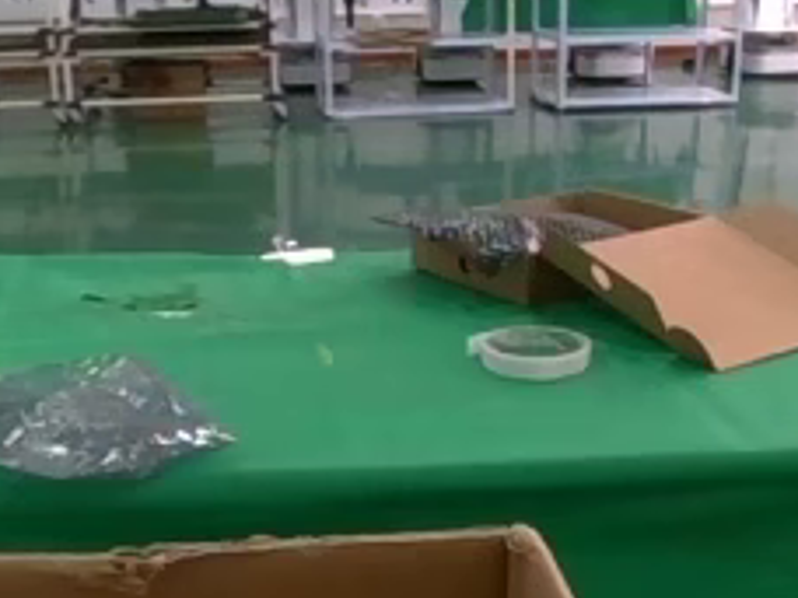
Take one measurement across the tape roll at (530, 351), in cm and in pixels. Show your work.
Physical span: about 9.0 cm
Edge pixels: (470, 354), (589, 354)
Apparent span = 589 - 470 = 119 px
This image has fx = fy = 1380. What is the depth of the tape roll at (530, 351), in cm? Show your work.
Depth = focal length * physical span / apparent span = 1380 * 9.0 / 119 = 104.4 cm
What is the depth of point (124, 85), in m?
6.720
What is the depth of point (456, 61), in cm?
682.7
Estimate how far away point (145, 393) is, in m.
0.964
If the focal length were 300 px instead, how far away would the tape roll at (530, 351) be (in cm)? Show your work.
Depth = focal length * physical span / apparent span = 300 * 9.0 / 119 = 22.7 cm
